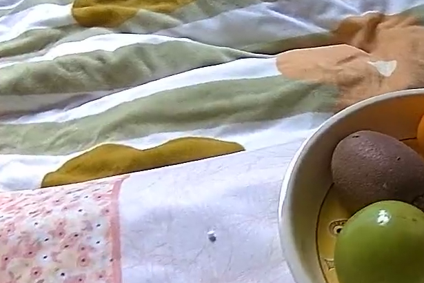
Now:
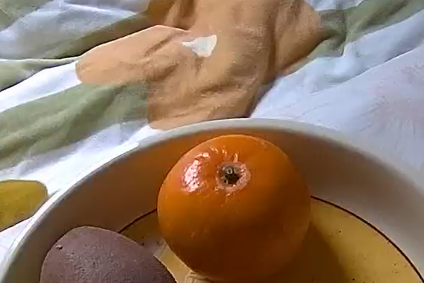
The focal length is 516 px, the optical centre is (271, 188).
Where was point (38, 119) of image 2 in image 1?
[241, 95]
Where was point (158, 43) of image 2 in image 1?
[347, 58]
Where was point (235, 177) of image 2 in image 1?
out of view
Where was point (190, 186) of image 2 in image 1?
out of view
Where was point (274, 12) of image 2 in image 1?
out of view
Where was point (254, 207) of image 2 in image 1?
out of view
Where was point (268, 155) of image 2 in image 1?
out of view
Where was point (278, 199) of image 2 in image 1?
out of view
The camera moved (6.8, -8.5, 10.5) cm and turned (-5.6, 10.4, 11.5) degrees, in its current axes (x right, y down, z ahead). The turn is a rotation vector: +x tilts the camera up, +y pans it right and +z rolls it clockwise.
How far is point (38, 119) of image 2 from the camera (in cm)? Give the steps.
In image 1: (241, 95)
Lens distortion: too large to triangulate
Depth by eye ≈ 51.0 cm
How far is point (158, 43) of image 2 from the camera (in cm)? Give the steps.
In image 1: (347, 58)
Lens distortion: too large to triangulate
Depth by eye ≈ 57.4 cm
